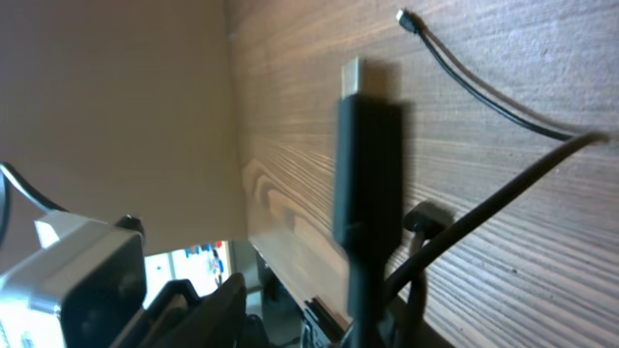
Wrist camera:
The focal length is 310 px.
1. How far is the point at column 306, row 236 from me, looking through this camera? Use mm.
486
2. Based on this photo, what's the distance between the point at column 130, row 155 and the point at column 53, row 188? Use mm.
158
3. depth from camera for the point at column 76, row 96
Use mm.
627
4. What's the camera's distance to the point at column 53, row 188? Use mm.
636
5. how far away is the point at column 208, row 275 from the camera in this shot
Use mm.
2261
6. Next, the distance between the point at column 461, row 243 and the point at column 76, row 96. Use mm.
732
